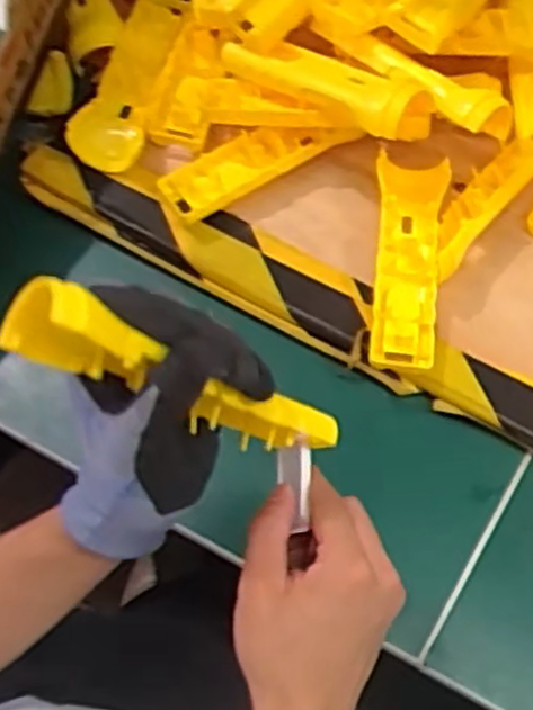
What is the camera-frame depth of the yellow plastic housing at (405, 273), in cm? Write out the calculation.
Opposite edges: (413, 169), (405, 372)
Physical size across the line of sight ≈ 14.3 cm
Size in the image = √((413 − 405)² + (372 − 169)²) = 203 px
Focal length ≈ 830 px
Depth = focal length × physical size ÷ size in the image = 830 × 14.3 ÷ 203 = 58.5 cm
